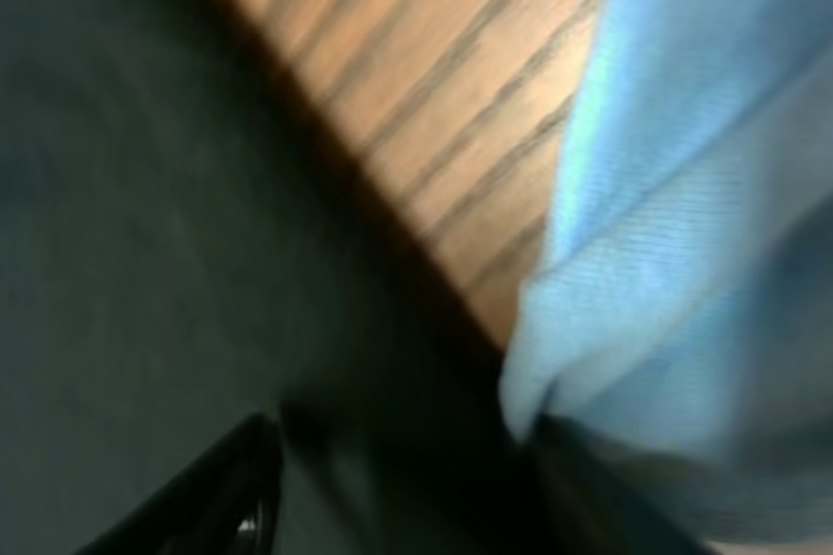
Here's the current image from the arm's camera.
(1) Operator question: how far should I jog the arm left/right and up/down to center on the light blue garment at (x=742, y=335)? Report lengths in m.
Solution: right by 0.047, up by 0.027
(2) From the camera, how far is the light blue garment at (x=742, y=335)? Report lengths in m. Number only.
Solution: 0.077
